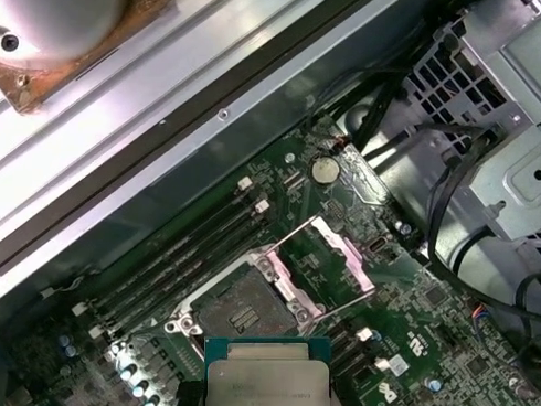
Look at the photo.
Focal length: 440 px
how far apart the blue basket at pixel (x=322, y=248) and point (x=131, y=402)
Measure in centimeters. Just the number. no blue basket in this image
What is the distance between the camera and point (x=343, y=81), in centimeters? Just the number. 32.6
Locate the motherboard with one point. (x=433, y=344)
